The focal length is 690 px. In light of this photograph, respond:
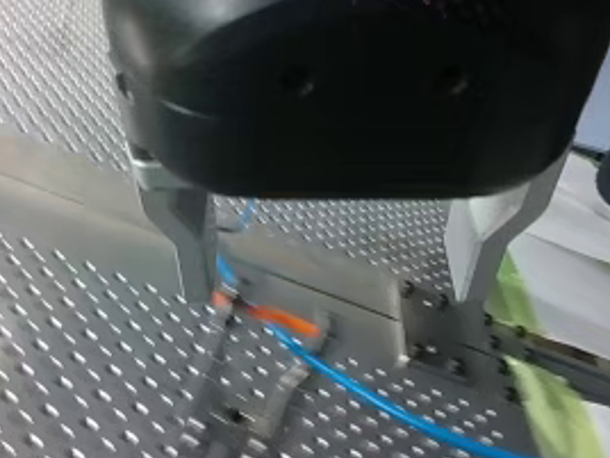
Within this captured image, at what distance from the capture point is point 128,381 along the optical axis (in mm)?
365

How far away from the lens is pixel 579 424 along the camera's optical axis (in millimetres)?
486

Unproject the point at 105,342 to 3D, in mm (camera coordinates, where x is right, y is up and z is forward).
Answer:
(-111, -64, 382)

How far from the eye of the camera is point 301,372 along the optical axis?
0.426 m

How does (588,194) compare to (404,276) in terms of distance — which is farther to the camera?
(588,194)

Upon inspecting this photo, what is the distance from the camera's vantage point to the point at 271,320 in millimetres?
459

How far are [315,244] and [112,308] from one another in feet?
0.672

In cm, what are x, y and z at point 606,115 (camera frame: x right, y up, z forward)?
(54.4, 20.5, 127.9)

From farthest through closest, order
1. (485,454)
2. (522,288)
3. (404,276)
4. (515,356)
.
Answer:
(522,288)
(404,276)
(515,356)
(485,454)

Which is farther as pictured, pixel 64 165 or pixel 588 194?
pixel 588 194

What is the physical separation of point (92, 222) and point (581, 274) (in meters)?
0.514

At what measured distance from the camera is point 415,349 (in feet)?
1.569

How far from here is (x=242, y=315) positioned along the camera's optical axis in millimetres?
452

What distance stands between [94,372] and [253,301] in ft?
0.442

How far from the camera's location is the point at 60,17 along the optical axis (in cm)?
77.4

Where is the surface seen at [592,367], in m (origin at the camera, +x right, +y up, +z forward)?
(0.243, -0.117, 0.591)

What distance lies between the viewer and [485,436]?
443 millimetres

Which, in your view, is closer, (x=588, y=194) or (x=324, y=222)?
(x=324, y=222)

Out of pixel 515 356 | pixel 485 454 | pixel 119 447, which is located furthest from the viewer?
pixel 515 356

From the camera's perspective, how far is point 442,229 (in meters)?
0.693

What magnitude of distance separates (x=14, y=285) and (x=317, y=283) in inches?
8.57

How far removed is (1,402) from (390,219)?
1.375 feet

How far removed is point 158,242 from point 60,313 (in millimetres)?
109
